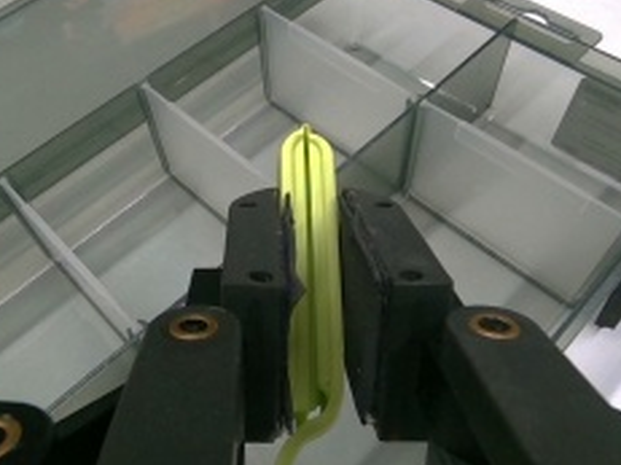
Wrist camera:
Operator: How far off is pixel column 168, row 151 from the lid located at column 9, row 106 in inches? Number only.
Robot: 3.2
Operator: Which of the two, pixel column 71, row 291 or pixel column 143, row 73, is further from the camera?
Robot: pixel column 143, row 73
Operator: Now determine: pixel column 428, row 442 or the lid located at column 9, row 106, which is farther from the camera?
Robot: lid located at column 9, row 106
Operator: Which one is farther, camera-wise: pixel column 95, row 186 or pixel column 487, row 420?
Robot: pixel column 95, row 186
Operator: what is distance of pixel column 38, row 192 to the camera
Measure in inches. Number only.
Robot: 6.3
